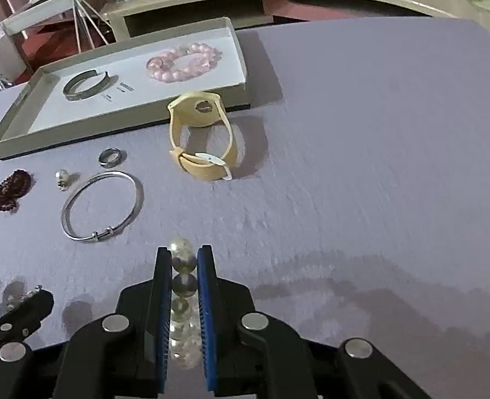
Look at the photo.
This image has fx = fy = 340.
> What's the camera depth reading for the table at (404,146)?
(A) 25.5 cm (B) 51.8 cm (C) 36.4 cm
A
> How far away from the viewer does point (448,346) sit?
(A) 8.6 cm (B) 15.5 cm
B
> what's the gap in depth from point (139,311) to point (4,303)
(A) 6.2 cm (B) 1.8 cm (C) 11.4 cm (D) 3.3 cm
C
